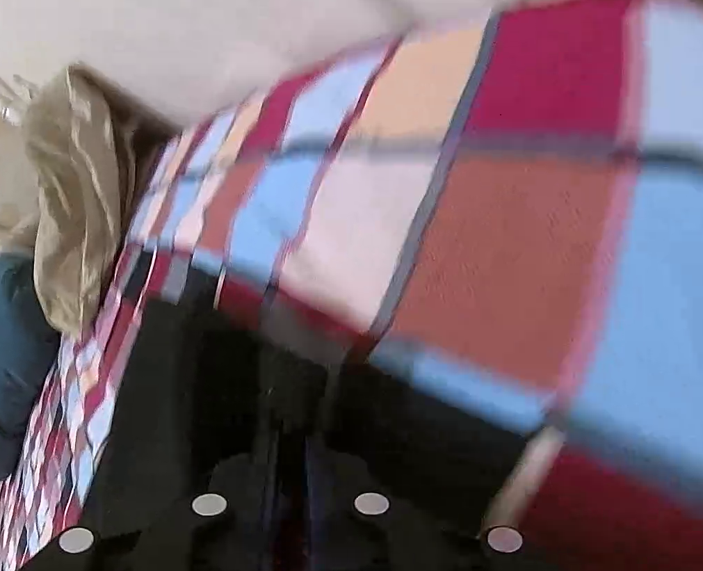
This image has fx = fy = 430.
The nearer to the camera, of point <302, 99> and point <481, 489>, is point <481, 489>.
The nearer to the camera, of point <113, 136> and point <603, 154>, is point <603, 154>.
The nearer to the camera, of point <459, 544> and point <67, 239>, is point <459, 544>.
